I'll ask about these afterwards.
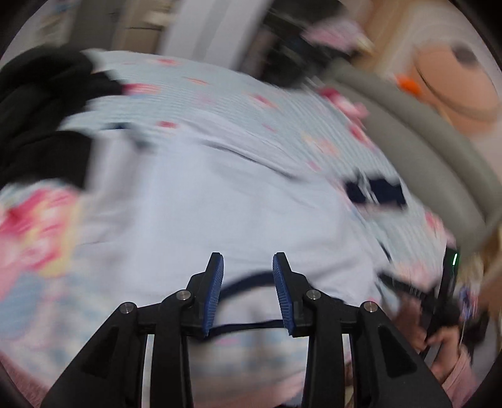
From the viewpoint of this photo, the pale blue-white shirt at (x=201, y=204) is 21.8cm away.
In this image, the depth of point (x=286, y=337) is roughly 16.2cm.
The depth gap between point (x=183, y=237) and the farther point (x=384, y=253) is 14.0cm.
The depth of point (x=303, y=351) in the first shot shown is 15.5cm.
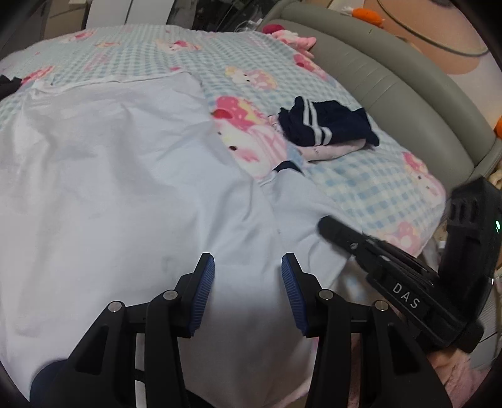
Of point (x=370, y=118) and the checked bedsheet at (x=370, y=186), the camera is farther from point (x=370, y=118).
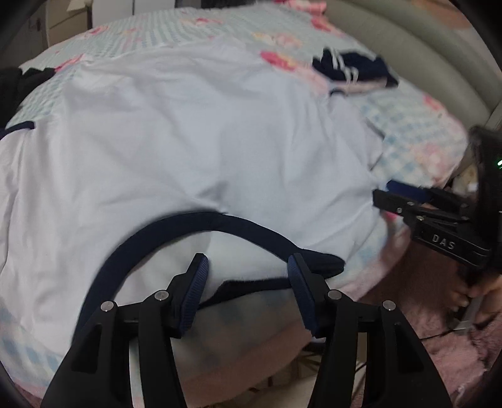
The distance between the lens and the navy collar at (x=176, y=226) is 10.7cm.
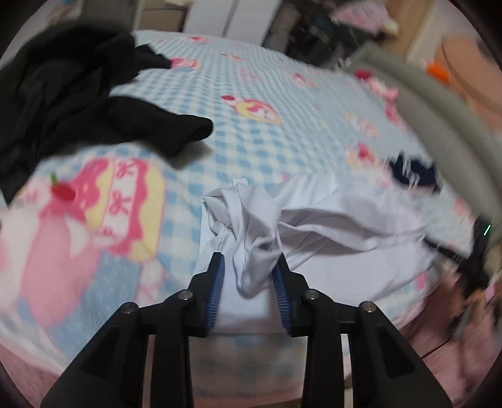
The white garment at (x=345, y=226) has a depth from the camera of 16.0cm.
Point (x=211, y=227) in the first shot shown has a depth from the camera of 20.6cm.
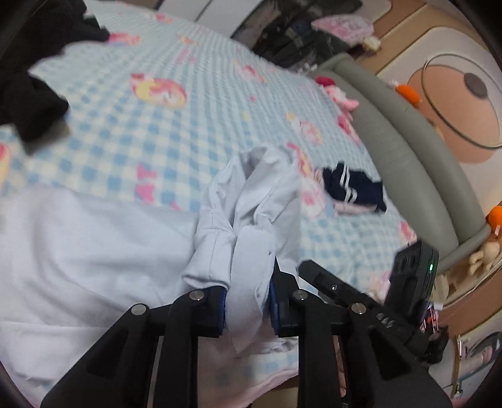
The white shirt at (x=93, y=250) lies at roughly 9.8cm from the camera.
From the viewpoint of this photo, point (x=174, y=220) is 15.0cm away.
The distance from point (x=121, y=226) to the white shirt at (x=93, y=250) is 3.0cm.
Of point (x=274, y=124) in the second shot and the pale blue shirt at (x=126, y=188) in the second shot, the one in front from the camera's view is the pale blue shirt at (x=126, y=188) in the second shot.
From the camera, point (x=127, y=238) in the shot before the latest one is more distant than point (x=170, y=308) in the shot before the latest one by 5.9cm.
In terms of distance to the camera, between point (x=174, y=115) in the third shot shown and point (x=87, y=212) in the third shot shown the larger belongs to point (x=174, y=115) in the third shot shown.
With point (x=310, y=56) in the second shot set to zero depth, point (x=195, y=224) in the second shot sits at -47.4cm.
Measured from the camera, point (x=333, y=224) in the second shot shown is 15.3cm away.
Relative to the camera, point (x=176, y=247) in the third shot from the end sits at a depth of 10.5cm.
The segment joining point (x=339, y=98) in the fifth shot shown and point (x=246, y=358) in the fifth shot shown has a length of 105.1cm.
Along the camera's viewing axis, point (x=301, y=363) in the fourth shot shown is 11.4cm out.
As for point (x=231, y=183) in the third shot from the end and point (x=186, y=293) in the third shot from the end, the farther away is point (x=231, y=183) in the third shot from the end.
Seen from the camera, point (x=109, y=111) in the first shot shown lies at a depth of 30.7cm.
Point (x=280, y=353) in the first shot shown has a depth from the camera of 14.7cm.
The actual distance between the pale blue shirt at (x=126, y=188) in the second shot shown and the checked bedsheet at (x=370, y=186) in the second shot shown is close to 32.8cm.
